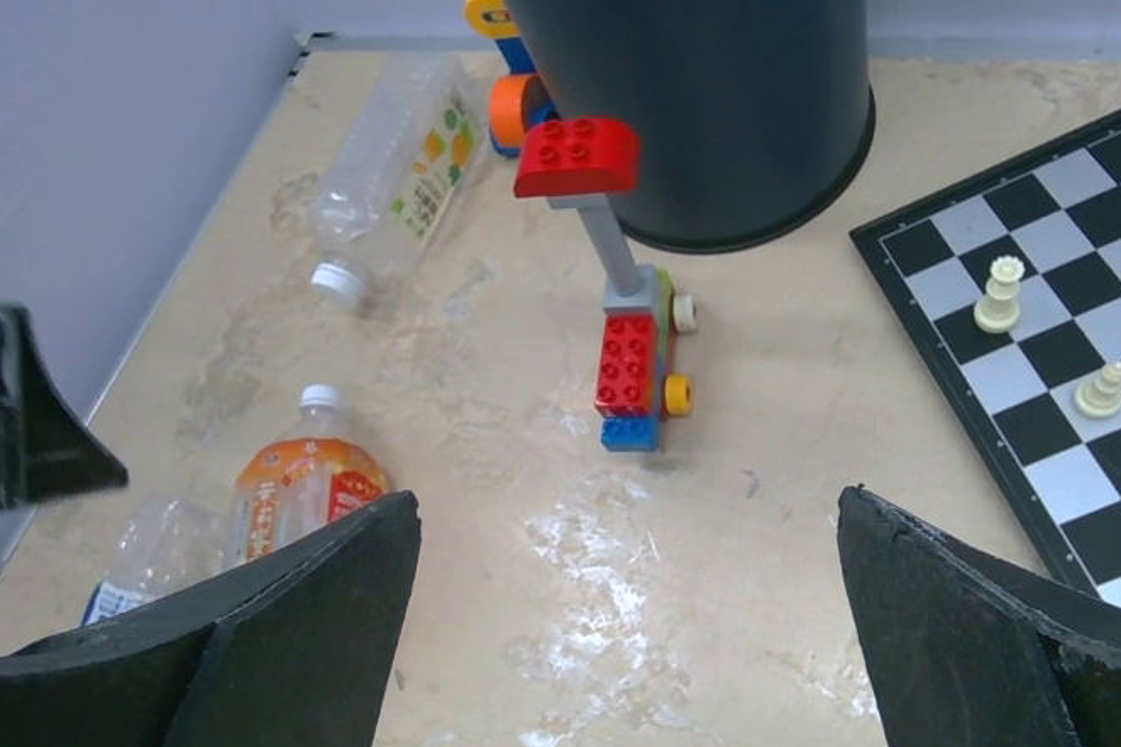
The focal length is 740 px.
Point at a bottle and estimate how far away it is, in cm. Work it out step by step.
Location: (403, 161)
Edges: (331, 297), (458, 61)
Span in the image = sqrt((458 - 331)**2 + (297 - 61)**2) = 268 px
Physical span ~ 23.1 cm
Distance from the camera = focal length * physical span / span in the image = 740 * 23.1 / 268 = 63.8 cm
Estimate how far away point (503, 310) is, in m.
0.59
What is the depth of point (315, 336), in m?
0.65
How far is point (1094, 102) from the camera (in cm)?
50.8
